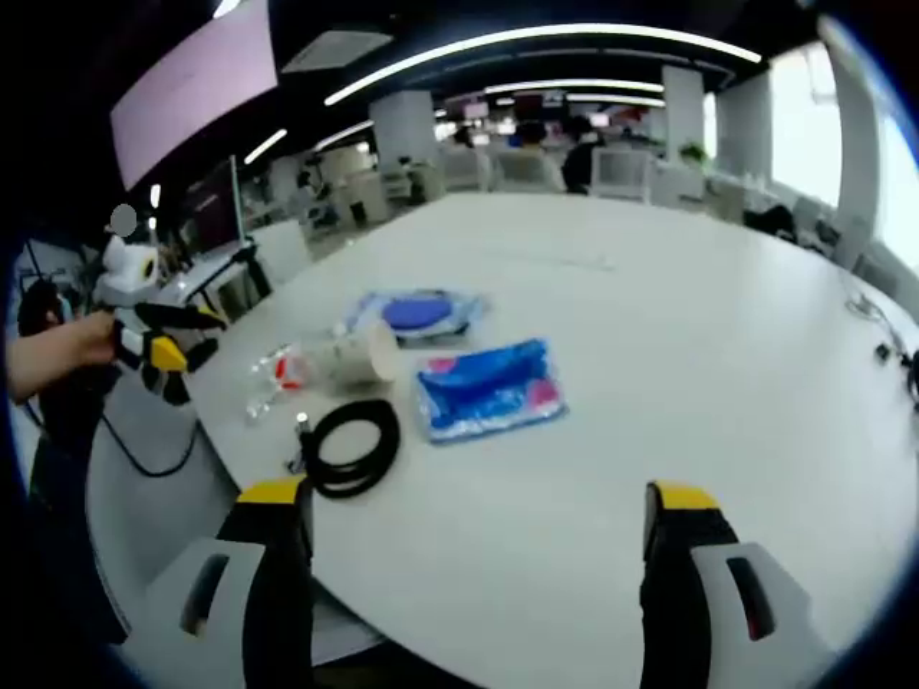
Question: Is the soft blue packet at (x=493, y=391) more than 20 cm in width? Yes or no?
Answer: No

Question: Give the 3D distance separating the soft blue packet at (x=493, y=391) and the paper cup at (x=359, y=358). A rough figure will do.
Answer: About 14 cm

